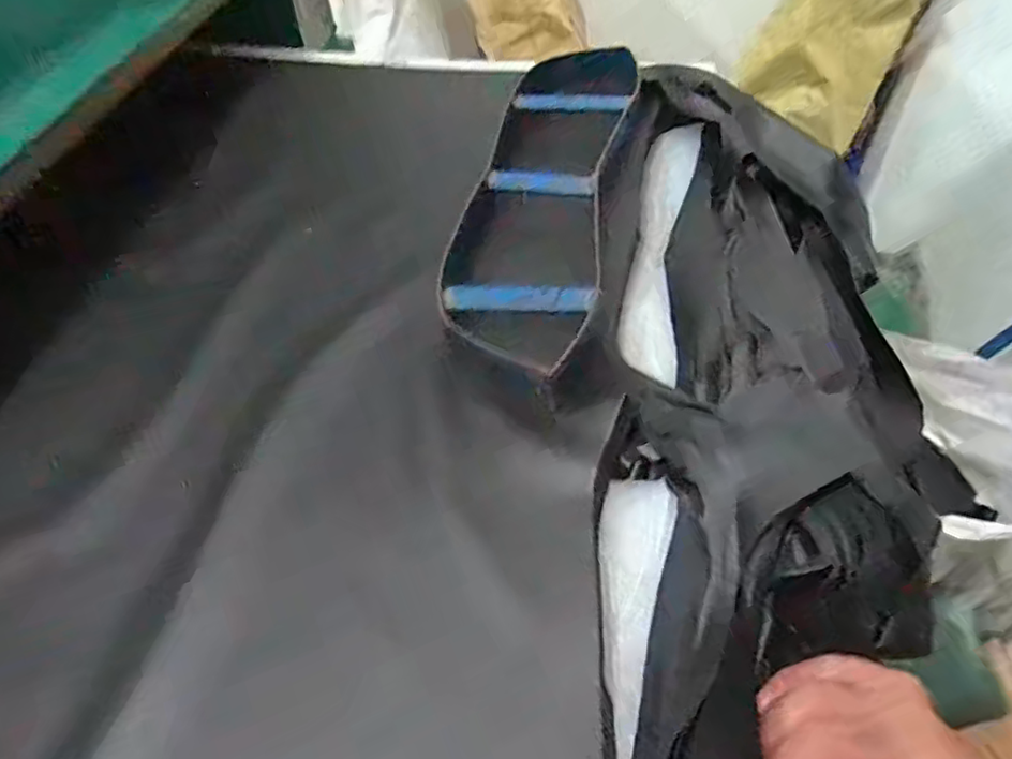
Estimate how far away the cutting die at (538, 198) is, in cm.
48.5
